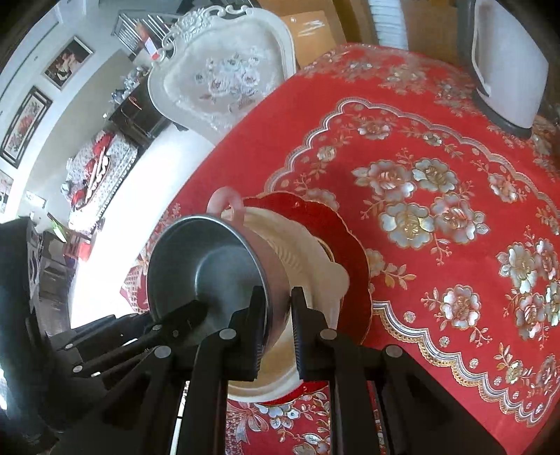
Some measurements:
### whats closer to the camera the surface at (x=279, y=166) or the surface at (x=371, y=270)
the surface at (x=371, y=270)

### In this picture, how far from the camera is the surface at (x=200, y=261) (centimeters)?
16 cm

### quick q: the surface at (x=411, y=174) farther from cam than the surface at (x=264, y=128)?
no

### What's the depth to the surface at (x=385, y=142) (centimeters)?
24 cm

